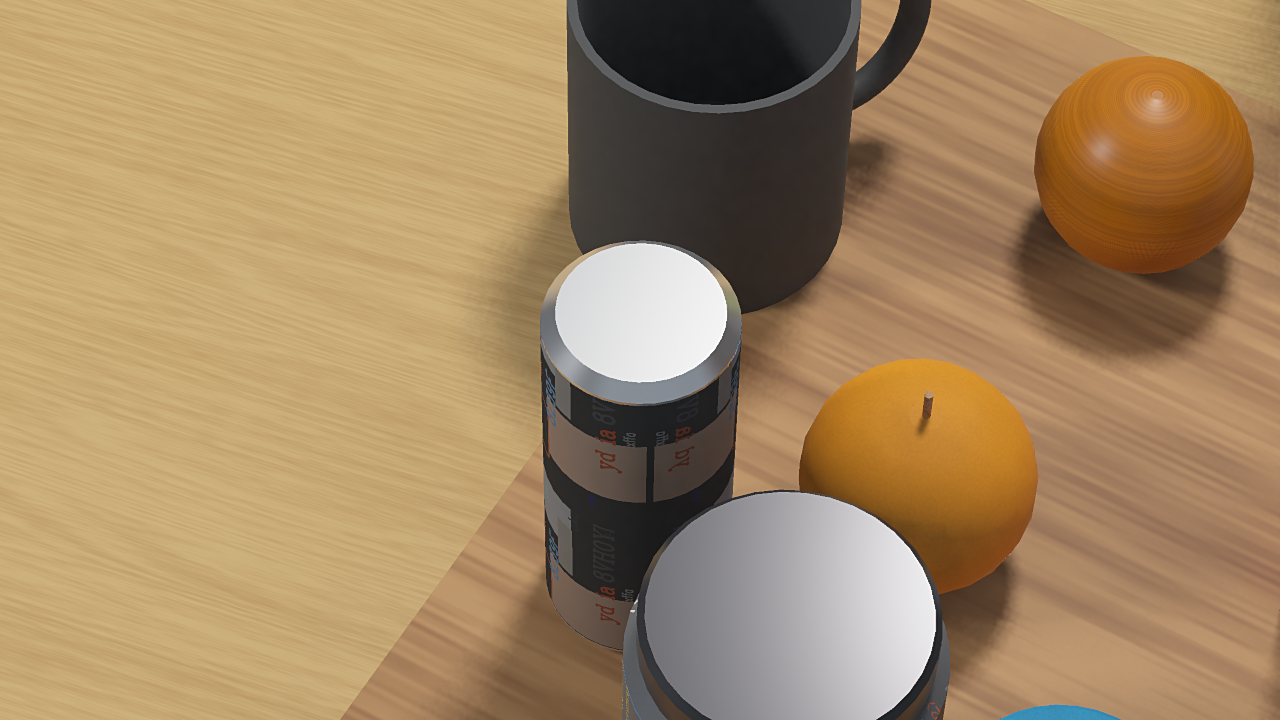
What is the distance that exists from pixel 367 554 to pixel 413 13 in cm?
21.0

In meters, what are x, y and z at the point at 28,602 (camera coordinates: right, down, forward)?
(-0.178, 0.071, 1.018)

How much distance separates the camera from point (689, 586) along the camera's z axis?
0.88 metres

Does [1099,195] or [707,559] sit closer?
[707,559]

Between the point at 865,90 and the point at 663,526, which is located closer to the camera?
the point at 663,526

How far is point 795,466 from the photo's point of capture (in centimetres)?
104.8

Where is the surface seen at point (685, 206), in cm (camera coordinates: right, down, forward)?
(1.3, -4.5, 103.5)

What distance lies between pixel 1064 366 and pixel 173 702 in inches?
11.37

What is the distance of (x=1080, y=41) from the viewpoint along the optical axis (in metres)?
1.15

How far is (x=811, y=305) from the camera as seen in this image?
108.2 cm

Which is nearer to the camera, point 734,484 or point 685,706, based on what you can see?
point 685,706

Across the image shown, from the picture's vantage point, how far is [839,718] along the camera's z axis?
854 mm

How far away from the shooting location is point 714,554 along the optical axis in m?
0.88

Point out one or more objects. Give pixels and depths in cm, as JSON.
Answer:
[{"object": "ball", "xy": [1143, 164], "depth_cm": 104.0}]

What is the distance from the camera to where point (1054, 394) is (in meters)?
1.06

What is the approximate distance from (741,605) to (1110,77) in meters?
0.26

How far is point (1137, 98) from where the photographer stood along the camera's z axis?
1.05 metres

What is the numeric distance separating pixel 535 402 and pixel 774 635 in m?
0.21
